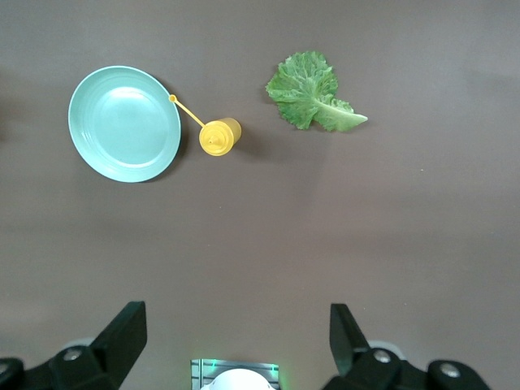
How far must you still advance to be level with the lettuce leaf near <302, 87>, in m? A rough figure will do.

Roughly 0.39 metres ahead of the tips.

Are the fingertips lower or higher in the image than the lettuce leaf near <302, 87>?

In the image, the fingertips appear lower than the lettuce leaf near <302, 87>.

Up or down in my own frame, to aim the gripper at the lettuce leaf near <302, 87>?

It's up in the gripper's frame.

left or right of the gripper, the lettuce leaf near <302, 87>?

Right for the lettuce leaf near <302, 87>.

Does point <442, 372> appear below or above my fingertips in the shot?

In the shot, point <442, 372> is below the fingertips.

